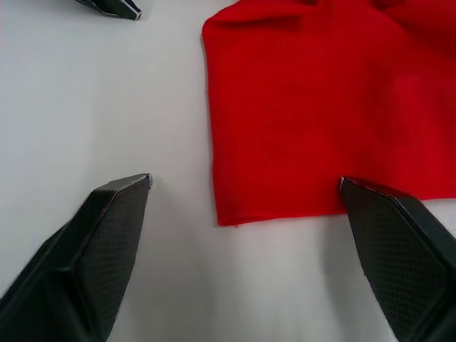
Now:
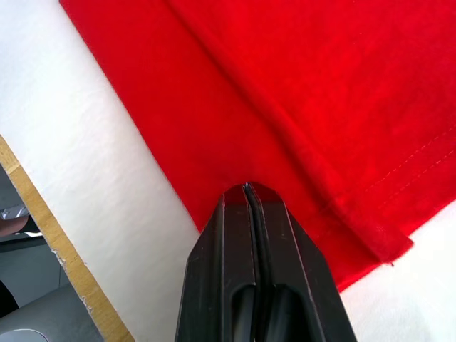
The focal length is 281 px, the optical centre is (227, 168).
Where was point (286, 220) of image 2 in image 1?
on the gripper
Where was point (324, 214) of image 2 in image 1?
out of view
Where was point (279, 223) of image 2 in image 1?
on the gripper
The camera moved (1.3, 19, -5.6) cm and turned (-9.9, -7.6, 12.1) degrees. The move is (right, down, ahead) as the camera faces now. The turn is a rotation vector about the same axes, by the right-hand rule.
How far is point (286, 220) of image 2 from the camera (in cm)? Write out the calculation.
Match in image 1: it moves with the camera, so can't triangulate
Depth ≈ 7.0 cm
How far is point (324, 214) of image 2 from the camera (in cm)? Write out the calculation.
Match in image 1: out of view, so can't triangulate
Depth ≈ 9.1 cm
